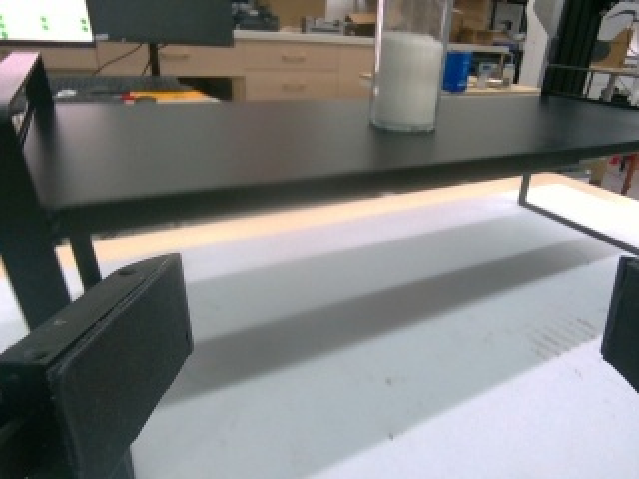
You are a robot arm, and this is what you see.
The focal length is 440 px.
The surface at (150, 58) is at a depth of 166.3 cm.
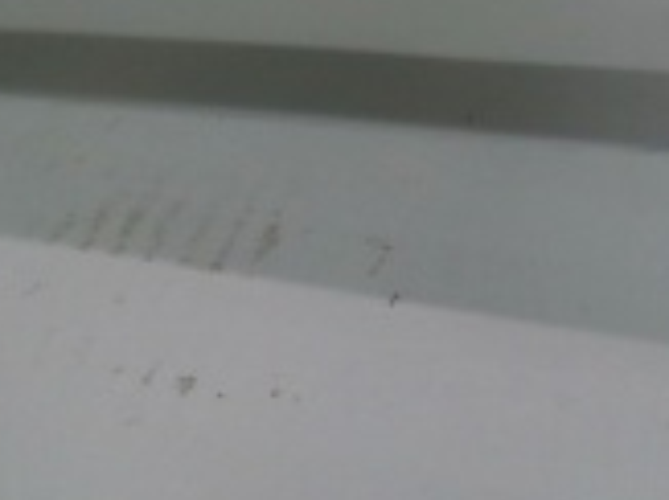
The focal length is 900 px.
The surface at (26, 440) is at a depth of 17.0 cm.
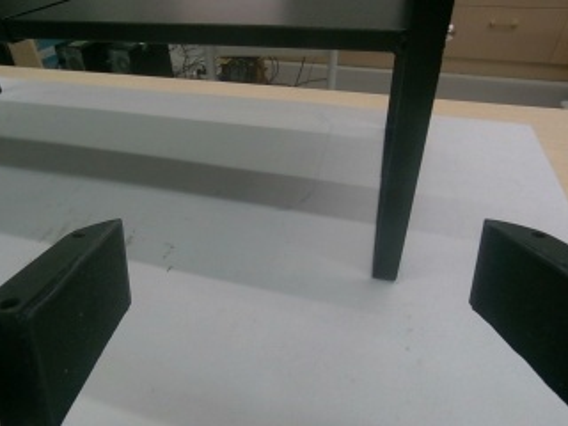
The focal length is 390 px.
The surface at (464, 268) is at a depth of 21.9 cm.
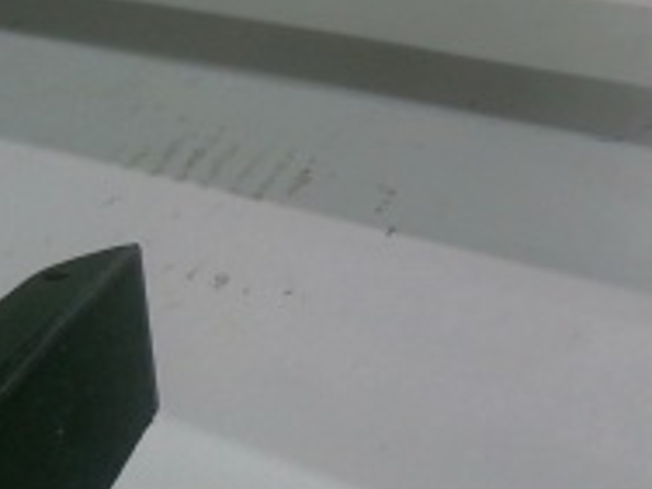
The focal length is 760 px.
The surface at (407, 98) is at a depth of 26.6 cm.
